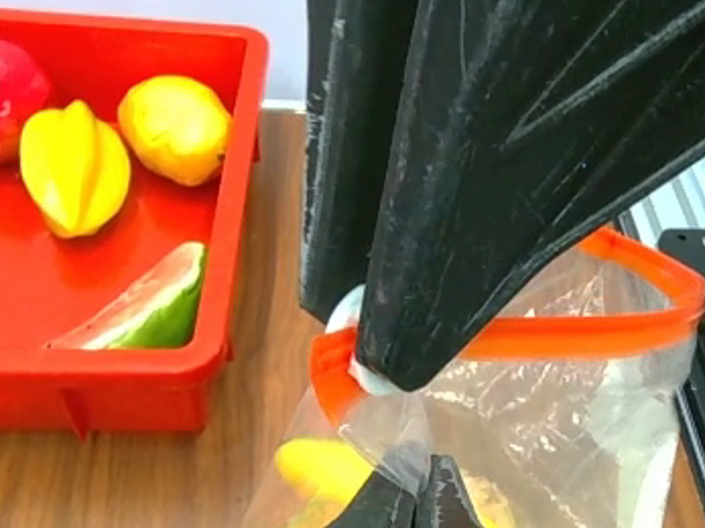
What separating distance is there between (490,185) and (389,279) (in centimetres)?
1.8

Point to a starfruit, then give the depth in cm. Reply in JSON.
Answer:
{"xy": [74, 171], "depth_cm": 49.4}

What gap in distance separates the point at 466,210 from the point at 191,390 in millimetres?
312

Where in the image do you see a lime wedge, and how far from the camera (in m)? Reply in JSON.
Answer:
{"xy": [139, 303], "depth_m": 0.437}

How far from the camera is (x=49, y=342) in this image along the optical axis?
1.454 feet

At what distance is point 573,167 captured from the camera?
10.9 centimetres

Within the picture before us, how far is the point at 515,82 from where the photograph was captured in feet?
0.303

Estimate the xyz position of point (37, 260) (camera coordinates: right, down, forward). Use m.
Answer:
(-0.187, 0.000, 0.507)

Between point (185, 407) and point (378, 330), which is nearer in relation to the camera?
point (378, 330)

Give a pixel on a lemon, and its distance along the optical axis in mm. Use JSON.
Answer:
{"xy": [177, 126], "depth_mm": 519}

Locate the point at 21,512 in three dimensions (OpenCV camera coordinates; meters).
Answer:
(-0.158, 0.120, 0.393)

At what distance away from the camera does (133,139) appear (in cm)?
53.6

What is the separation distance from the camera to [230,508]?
396 millimetres

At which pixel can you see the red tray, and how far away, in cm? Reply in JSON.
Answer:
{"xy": [7, 378], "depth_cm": 36.0}

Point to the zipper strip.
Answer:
(586,330)

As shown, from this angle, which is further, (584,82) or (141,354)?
(141,354)

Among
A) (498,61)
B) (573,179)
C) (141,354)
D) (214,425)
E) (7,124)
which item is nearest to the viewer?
(498,61)

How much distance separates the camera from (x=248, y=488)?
0.403 m

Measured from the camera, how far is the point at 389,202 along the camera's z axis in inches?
3.96

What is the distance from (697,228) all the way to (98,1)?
0.473 m

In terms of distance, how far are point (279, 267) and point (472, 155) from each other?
42.4cm

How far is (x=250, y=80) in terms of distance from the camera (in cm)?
51.7
